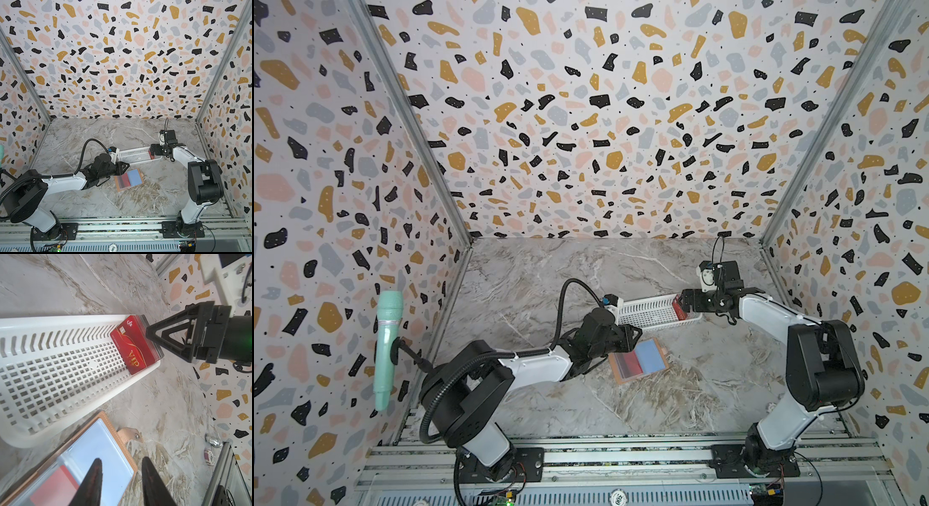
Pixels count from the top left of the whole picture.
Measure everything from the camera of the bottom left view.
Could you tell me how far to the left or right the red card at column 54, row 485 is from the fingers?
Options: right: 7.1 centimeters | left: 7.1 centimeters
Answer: left: 7.1 centimeters
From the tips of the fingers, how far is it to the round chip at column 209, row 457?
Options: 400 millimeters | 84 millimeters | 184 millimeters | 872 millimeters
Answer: 400 millimeters
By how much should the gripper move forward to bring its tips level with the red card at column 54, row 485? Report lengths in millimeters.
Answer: 25 millimeters
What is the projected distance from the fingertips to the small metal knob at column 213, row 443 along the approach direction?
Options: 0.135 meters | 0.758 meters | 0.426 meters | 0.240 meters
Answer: 0.240 meters
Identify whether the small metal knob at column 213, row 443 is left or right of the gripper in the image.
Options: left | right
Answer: right
